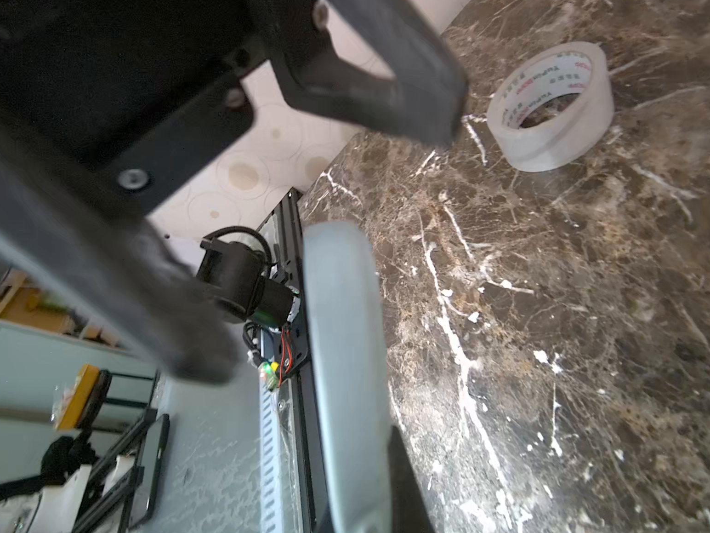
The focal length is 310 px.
(1) Where along the depth axis is the spot at (292, 452), counting from the camera? Reply in plain English.
Solution: About 0.367 metres.
(2) Find the distance between the spot at (428, 493) and the camera. Reply in plain English.
Solution: Maybe 0.243 metres.
(3) Please report the distance between the lens and the spot at (456, 422). Reply in plain English.
Solution: Somewhere near 0.249 metres.
(4) Compute the depth of the spot at (68, 413) in camera coordinates. Reply in plain English.
Solution: It's roughly 1.838 metres from the lens.
